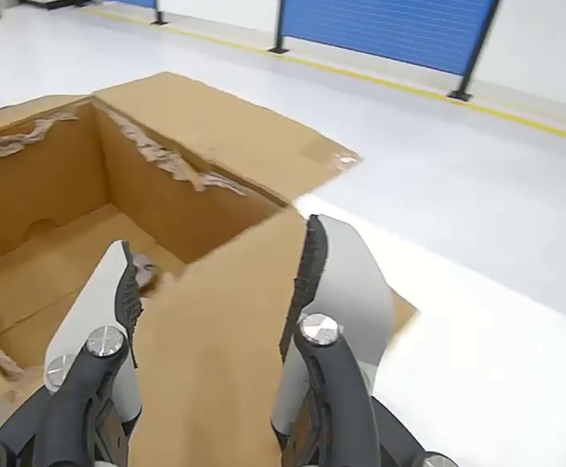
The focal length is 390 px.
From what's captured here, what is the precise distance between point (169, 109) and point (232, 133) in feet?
0.30

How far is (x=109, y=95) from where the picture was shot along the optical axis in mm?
448

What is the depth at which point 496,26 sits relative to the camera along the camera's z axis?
97.06 inches

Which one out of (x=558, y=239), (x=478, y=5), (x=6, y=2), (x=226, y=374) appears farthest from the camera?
(x=6, y=2)

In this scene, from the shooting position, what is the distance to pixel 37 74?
8.326 feet

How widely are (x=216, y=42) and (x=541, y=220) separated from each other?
8.975 ft

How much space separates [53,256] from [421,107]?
8.407 ft

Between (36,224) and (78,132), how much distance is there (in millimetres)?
131

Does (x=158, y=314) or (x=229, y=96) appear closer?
(x=158, y=314)

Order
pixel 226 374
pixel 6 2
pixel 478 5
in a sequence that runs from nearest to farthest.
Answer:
pixel 226 374
pixel 478 5
pixel 6 2

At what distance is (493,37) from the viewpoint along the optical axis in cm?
250.7

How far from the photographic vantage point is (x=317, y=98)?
254.5 cm

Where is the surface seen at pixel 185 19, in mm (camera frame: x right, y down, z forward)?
(-968, -2066, 3665)

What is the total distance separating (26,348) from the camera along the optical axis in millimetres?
365

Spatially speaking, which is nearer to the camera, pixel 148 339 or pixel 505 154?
pixel 148 339

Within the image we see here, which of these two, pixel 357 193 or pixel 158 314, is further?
pixel 357 193

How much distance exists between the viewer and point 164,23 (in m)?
3.67

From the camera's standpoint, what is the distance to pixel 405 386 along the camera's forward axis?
415 mm

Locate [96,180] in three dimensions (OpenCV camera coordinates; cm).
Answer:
(-25.8, -7.1, 50.3)

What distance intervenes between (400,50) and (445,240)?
176.5 cm

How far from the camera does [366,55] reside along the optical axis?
9.662 ft

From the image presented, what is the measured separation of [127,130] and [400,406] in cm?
41.0

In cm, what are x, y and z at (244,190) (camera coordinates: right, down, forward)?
(-3.8, -3.7, 34.7)
